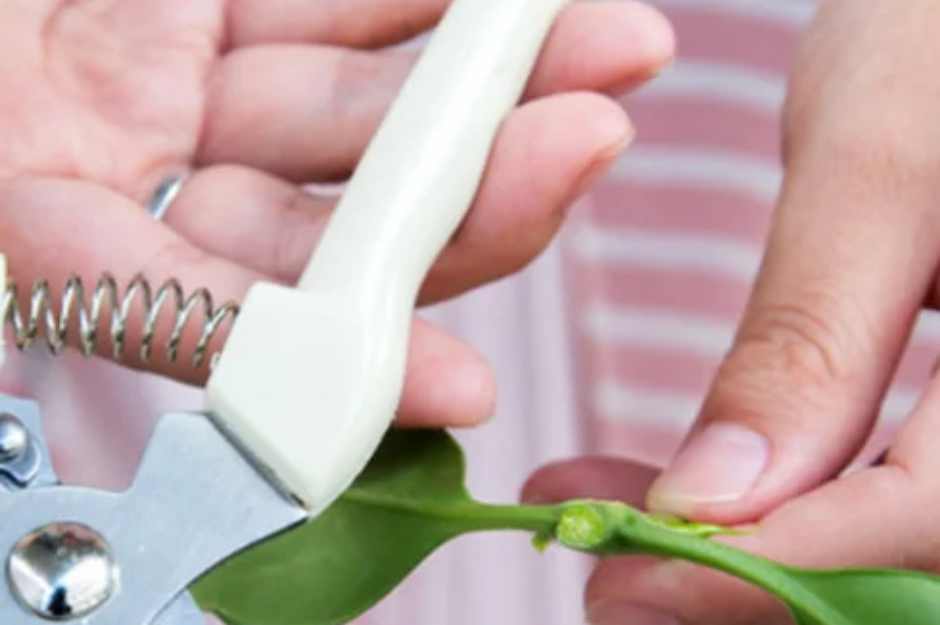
How far into the scene is the pruning shears at pixel (192, 468), counting from the camera? Tell me briefly. -> Somewhere near 0.400 m.
Is it pixel (507, 323) or the metal spring at pixel (116, 317) that's closer to the camera? Answer in a sentence. -> The metal spring at pixel (116, 317) is nearer.
What's the camera's distance to pixel (361, 344)? Tell me briefly. -> Depth: 0.401 m.
If I'm looking through this camera, how far away is pixel (714, 252)? Tell me briefly. -> About 0.562 m.
distance from camera to pixel (758, 520)? Tell me briefly. -> 0.406 m or so.
